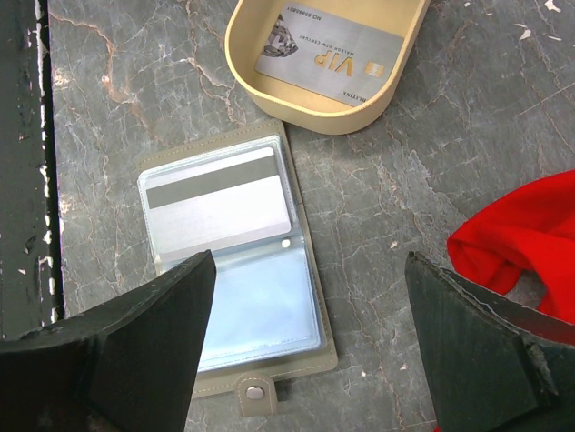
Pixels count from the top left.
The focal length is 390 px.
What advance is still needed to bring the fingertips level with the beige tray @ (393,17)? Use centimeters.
17.8
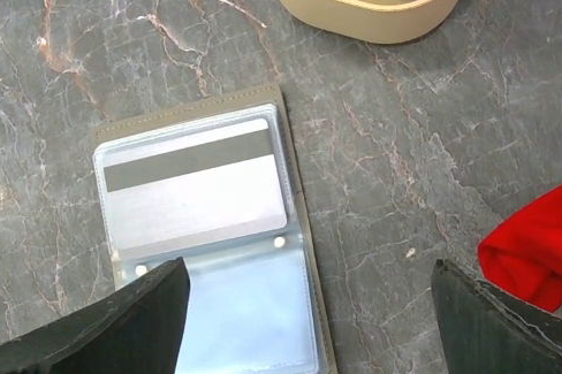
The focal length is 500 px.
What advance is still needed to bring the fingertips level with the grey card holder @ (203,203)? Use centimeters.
7.4
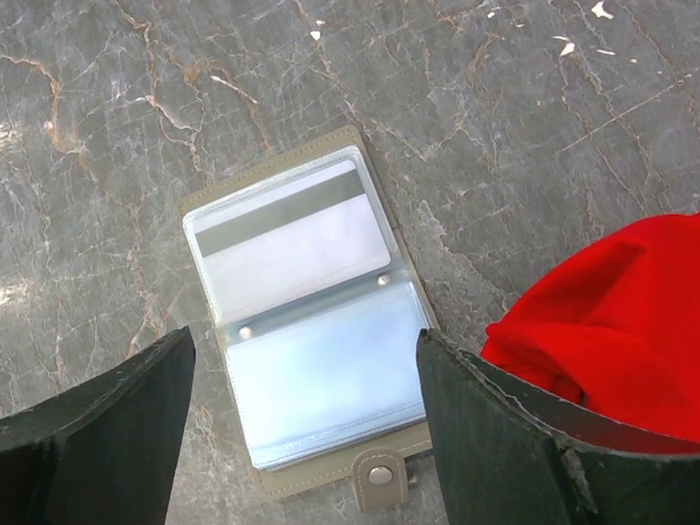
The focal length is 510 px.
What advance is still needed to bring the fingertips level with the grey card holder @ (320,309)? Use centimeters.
5.9
